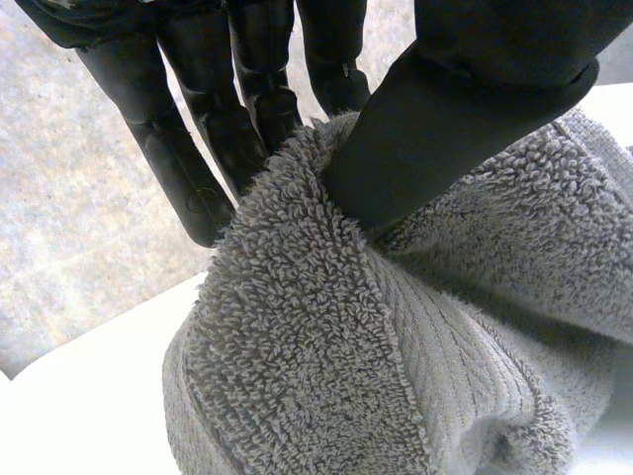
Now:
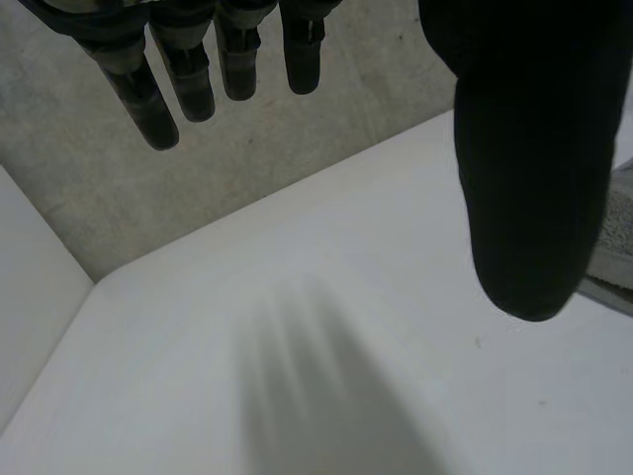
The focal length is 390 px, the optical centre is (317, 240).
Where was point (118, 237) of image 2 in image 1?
[40, 324]
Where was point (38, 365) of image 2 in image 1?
out of view
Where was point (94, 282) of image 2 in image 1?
[10, 378]
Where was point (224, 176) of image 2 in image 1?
[159, 254]
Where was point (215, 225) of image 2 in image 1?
[150, 304]
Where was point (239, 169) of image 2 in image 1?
[175, 246]
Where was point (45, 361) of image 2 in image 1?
out of view
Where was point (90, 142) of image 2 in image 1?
[7, 227]
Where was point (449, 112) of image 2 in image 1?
hidden
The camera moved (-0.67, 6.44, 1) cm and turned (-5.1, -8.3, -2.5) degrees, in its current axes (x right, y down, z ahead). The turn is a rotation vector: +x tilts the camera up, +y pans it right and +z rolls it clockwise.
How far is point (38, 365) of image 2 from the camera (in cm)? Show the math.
Match in image 1: out of view, so can't triangulate
Depth by eye ≈ 46.6 cm
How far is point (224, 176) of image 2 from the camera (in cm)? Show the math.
Match in image 1: (159, 254)
Lens distortion: small
Without the rotation = (159, 254) rotated by (5.1, 8.3, 2.5) degrees = (222, 214)
Disparity in y = 214 − 176 = 38 px
Pixels from centre = 214 − 240 = -26 px
Depth = (focal length × move down − pixels from centre × move ahead) / disparity = (390 × 6.44 − (-26) × 1) / 38 = (2511.6 − (-26)) / 38 = 2537.6 / 38 = 66.8 cm
